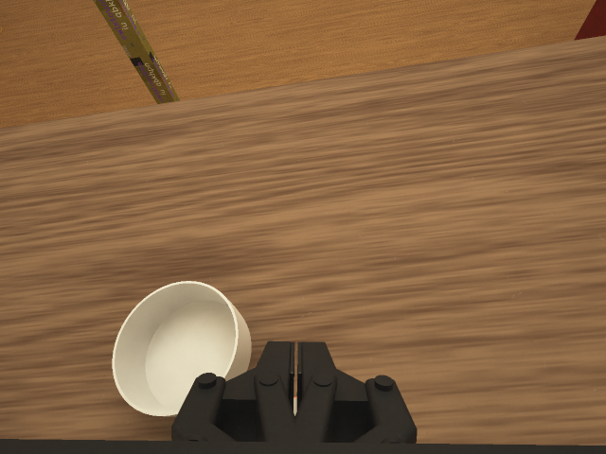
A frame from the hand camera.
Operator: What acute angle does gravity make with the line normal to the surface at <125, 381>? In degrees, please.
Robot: roughly 90 deg
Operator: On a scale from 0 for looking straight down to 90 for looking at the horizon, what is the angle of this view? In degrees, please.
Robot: roughly 31 deg
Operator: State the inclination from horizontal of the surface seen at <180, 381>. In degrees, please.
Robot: roughly 0 deg
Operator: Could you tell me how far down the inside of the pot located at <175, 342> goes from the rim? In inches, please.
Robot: roughly 1.9 inches
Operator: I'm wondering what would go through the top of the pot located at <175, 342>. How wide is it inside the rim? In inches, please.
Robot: roughly 4.4 inches
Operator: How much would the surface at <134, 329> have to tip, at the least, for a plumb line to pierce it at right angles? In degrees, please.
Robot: roughly 89 deg
